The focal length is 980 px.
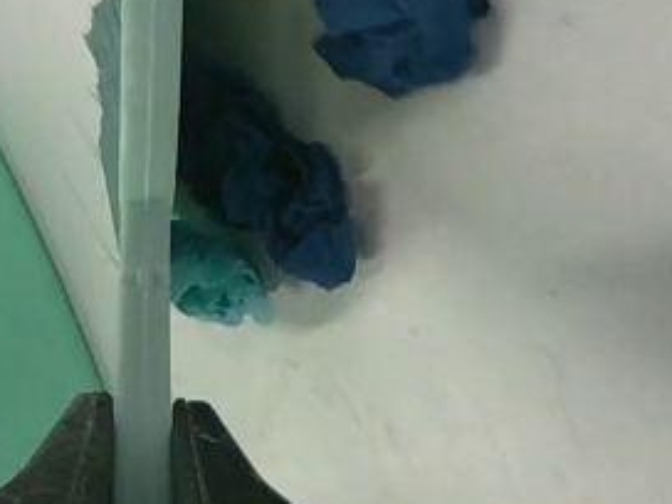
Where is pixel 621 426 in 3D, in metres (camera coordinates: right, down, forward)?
(0.047, 0.029, 0.171)

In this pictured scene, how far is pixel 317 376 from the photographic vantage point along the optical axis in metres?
0.23

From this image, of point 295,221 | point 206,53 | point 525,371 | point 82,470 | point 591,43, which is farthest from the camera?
point 206,53

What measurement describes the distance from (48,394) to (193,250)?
11.9 cm

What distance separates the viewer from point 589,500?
179 millimetres

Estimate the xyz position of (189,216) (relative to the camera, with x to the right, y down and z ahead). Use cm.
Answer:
(-3.5, -0.8, 22.7)

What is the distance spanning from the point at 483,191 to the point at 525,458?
0.166 feet

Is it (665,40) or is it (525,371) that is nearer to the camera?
(665,40)

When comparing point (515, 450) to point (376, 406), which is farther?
point (376, 406)

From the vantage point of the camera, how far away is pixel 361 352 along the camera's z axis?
8.52 inches

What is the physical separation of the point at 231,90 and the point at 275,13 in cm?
2.2

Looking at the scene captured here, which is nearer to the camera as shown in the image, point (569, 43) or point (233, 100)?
point (569, 43)

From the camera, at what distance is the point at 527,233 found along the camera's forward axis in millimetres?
176

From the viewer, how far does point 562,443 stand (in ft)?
0.59

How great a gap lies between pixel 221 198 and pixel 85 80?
83 mm

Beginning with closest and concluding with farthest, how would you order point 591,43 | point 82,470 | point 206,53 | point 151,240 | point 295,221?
1. point 82,470
2. point 151,240
3. point 591,43
4. point 295,221
5. point 206,53

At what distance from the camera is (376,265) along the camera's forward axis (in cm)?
20.7

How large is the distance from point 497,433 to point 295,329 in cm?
5.9

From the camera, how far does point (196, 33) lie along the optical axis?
234 millimetres

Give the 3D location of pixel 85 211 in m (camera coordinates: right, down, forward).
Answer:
(-0.079, -0.013, 0.300)

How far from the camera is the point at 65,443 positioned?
0.376 ft

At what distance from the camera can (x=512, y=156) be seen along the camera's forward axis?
174 mm

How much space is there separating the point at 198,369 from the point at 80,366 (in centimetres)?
7.0
